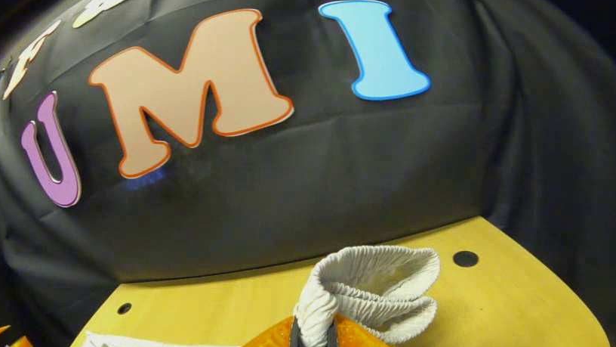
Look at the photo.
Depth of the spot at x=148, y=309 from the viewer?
40.1 centimetres.

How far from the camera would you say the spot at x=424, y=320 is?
Around 15.5 centimetres.

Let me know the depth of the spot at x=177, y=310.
Around 39.9 centimetres.

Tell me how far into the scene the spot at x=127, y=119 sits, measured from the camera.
38.8 centimetres, roughly.

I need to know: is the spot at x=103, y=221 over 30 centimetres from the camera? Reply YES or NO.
YES

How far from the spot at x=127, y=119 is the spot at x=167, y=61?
Looks like 15.4 centimetres.

